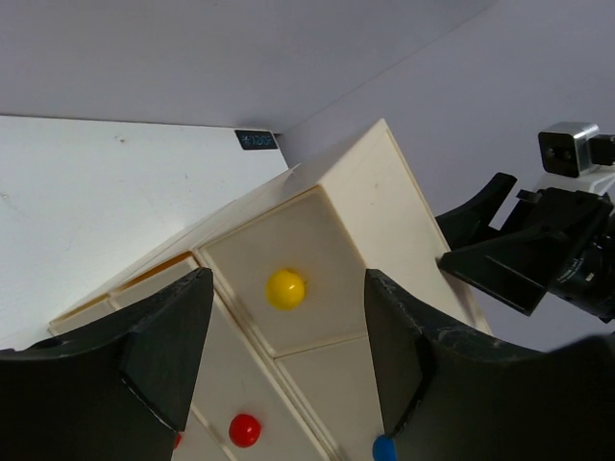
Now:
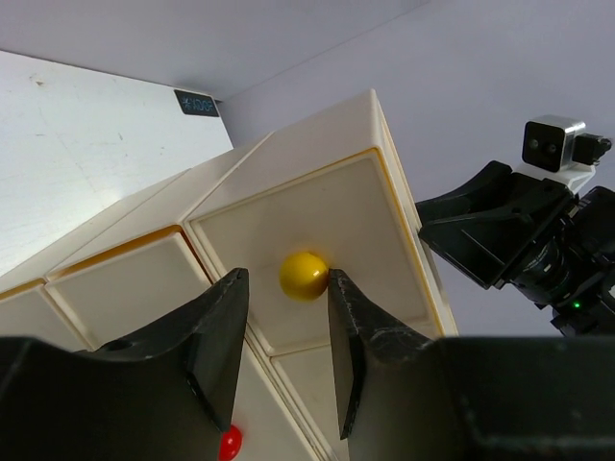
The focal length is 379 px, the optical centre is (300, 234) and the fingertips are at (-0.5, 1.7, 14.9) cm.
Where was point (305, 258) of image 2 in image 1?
[284, 275]
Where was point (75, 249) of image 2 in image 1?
[135, 270]
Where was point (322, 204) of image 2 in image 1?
[290, 231]
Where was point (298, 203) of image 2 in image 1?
[273, 231]
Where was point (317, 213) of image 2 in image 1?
[288, 238]
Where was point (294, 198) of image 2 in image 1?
[270, 227]
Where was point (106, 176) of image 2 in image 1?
[172, 209]
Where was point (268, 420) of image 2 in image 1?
[279, 413]
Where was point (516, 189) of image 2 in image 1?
[546, 206]
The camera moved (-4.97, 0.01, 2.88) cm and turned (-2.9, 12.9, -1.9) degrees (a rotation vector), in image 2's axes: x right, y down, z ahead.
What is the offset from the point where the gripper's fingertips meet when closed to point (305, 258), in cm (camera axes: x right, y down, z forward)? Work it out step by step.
In image 1: (284, 275)
Lens distortion: small
With the camera's turn undone = (284, 275) rotated by (2.9, -12.9, 1.9) degrees = (195, 255)
Parallax in x = 195 - 305 = -110 px
Pixels from centre = 195 - 300 = -105 px
Depth = (focal length * move right - pixels from centre * move ahead) / parallax = (379 * (-4.97) - (-105) * 2.88) / (-110) = (-1883.63 - (-302.4)) / (-110) = -1581.23 / (-110) = 14.4 cm
Right of the camera = (x - centre x) * depth / focal length = (305 - 300) * 14.4 / 379 = 0.2 cm
Down from the camera = (y - centre y) * depth / focal length = (258 - 234) * 14.4 / 379 = 0.9 cm
Offset = (right, down, depth) - fingertips = (0.2, 0.9, 14.4) - (-0.5, 1.7, 14.9) = (0.7, -0.8, -0.5) cm
Is that point where the fingertips would close? yes
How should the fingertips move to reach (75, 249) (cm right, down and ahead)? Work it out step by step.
In image 1: (135, 270)
Lens distortion: small
With the camera's turn undone = (135, 270) rotated by (2.9, -12.9, 1.9) degrees = (20, 247)
Parallax in x = 20 - 75 = -55 px
Pixels from centre = 20 - 300 = -280 px
Depth = (focal length * move right - pixels from centre * move ahead) / parallax = (379 * (-4.97) - (-280) * 2.88) / (-55) = (-1883.63 - (-806.4)) / (-55) = -1077.23 / (-55) = 19.6 cm
Right of the camera = (x - centre x) * depth / focal length = (75 - 300) * 19.6 / 379 = -11.6 cm
Down from the camera = (y - centre y) * depth / focal length = (249 - 234) * 19.6 / 379 = 0.8 cm
Offset = (right, down, depth) - fingertips = (-11.6, 0.8, 19.6) - (-0.5, 1.7, 14.9) = (-11.1, -0.9, 4.7) cm
Is that point where the fingertips would close? no
